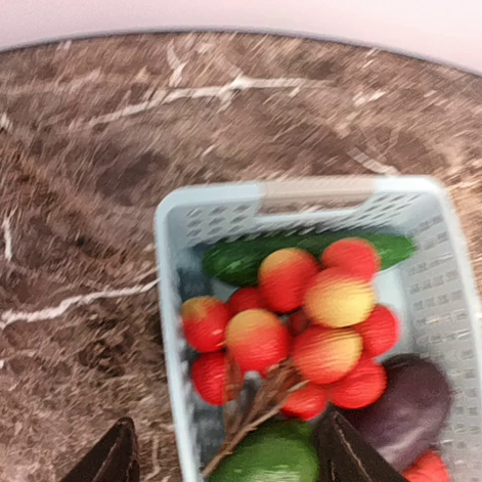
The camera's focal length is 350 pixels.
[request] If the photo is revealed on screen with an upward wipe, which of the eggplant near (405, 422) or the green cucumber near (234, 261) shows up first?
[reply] The eggplant.
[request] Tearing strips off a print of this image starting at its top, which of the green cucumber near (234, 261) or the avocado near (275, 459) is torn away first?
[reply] The green cucumber.
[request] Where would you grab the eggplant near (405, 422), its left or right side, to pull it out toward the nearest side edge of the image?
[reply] Right.
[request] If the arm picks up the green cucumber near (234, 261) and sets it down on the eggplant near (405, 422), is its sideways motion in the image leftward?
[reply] No.
